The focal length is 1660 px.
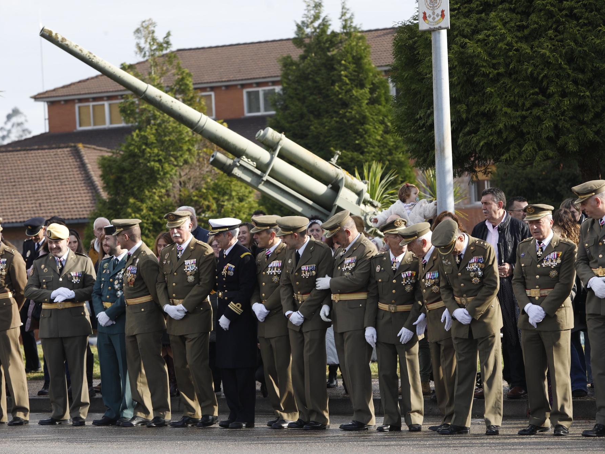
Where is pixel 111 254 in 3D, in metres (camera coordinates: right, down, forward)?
(-1.99, 0.29, 17.29)

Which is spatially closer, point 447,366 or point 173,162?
point 447,366

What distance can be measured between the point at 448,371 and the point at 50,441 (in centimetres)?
367

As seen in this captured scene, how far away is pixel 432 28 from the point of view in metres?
16.9

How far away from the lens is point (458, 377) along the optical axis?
13980 mm

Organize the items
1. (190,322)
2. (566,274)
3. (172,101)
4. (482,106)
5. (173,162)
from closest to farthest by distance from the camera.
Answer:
1. (566,274)
2. (190,322)
3. (482,106)
4. (172,101)
5. (173,162)

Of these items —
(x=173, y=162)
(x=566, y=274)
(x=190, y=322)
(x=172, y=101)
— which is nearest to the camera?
(x=566, y=274)

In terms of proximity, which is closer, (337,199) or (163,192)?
(337,199)

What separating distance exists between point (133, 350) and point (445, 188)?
11.6ft

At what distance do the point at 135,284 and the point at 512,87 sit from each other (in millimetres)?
5673

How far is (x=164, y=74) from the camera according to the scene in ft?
152

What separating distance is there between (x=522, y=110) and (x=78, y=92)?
5667cm

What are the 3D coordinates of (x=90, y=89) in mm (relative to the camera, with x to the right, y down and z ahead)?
(-9546, -6181, 74575)

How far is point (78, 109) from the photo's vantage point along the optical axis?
75513mm

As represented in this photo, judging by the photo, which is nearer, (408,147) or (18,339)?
(18,339)

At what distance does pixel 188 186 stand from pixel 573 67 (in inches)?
1051

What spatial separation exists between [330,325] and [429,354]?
77.0 inches

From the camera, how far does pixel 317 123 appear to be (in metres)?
53.2

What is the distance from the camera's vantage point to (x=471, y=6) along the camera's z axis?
2016 centimetres

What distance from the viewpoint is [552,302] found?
13536 millimetres

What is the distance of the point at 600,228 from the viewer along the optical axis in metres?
13.5

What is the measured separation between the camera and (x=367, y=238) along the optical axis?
15.7 m

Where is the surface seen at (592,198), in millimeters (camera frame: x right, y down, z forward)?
(2369, -236, 13583)
